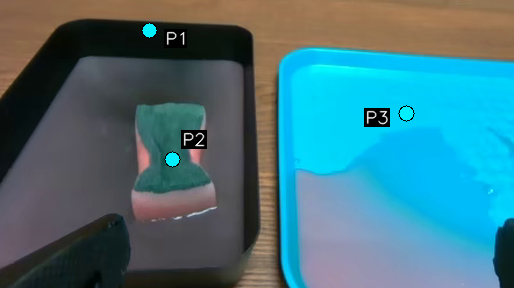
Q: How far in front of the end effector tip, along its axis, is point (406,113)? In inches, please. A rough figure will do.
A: 11 inches
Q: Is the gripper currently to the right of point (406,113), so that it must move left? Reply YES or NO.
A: NO
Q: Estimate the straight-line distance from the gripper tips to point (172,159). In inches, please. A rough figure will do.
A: 8 inches
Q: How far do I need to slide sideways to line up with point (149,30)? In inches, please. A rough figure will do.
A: 7 inches left
